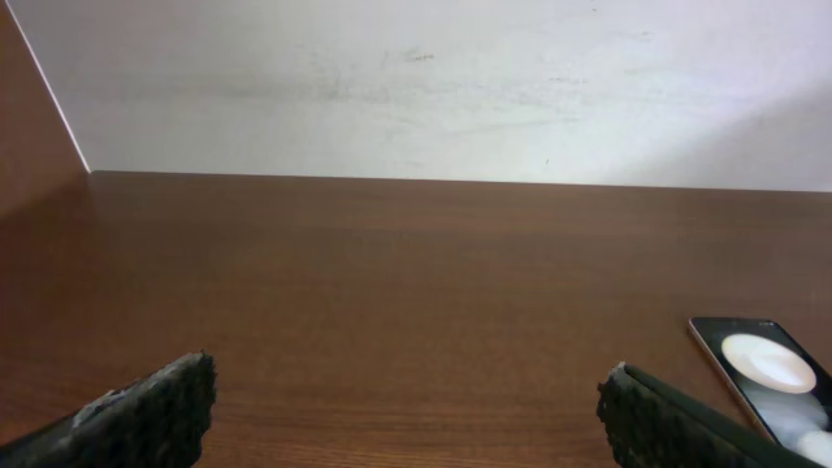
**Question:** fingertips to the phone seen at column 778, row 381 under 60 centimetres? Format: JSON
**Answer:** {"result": true}

